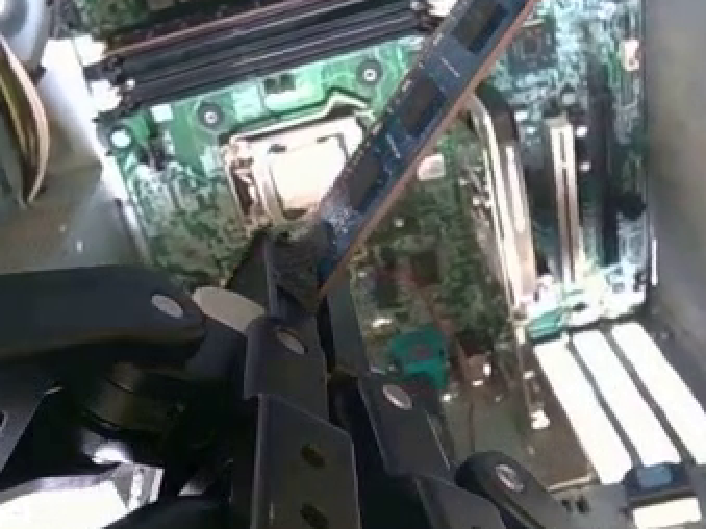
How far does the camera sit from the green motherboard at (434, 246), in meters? 0.427
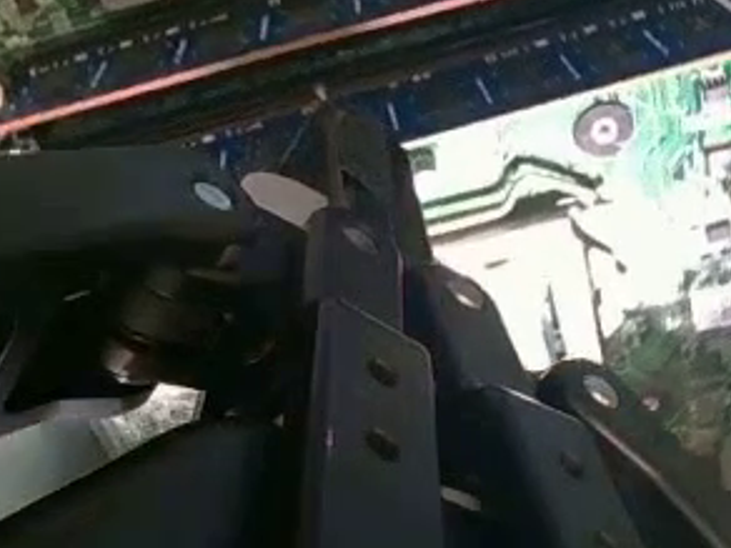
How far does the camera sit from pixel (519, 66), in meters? 0.171
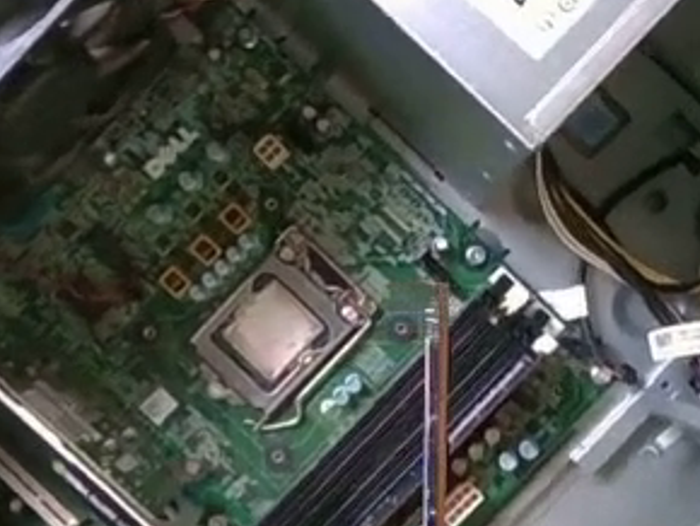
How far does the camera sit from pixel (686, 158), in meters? 0.407
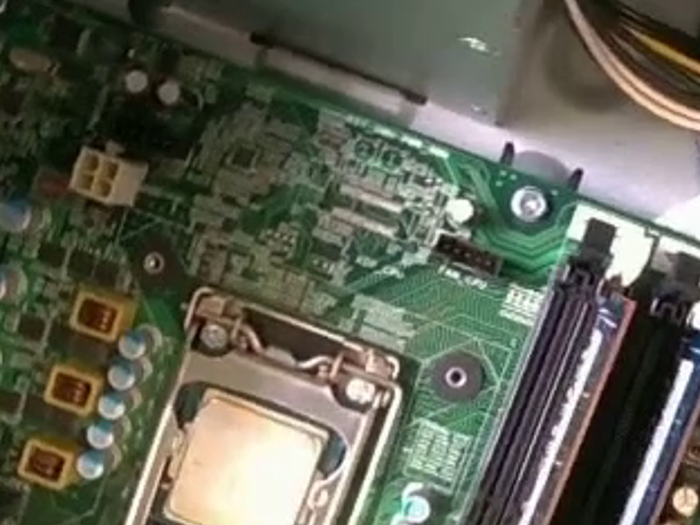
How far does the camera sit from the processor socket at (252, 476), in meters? 0.205
